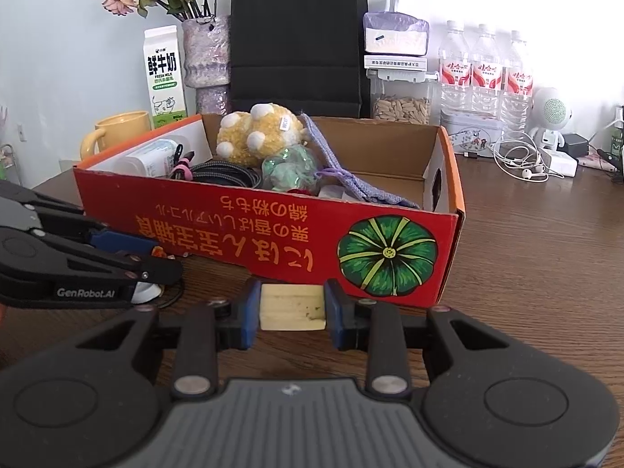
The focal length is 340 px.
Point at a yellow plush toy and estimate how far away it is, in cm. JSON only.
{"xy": [275, 129], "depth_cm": 30.6}
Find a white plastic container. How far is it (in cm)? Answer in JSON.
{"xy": [473, 130], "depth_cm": 46.8}
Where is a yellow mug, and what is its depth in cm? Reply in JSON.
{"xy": [117, 129], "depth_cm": 45.2}
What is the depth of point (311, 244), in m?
0.20
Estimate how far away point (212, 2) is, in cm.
64.5
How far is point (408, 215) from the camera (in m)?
0.17
